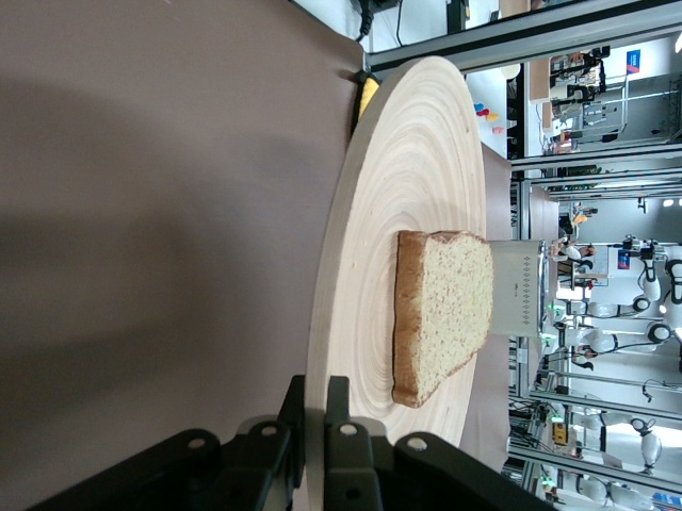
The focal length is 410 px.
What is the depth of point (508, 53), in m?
0.52
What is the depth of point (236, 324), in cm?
36.9
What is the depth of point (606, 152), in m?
1.50
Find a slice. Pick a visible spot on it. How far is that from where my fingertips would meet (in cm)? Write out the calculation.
Where the fingertips would meet: pixel (318, 416), depth: about 16.4 cm
Slice: pixel (443, 272), depth: about 27.7 cm
Ahead = object depth - fingertip depth = 27.7 - 16.4 = 11.3 cm
Right of the fingertips: about 7.7 cm
Down from the fingertips: about -5.4 cm
Distance = sqrt(ahead^2 + right^2 + down^2) = sqrt(11.3^2 + 7.7^2 + (-5.4)^2) = 14.7 cm
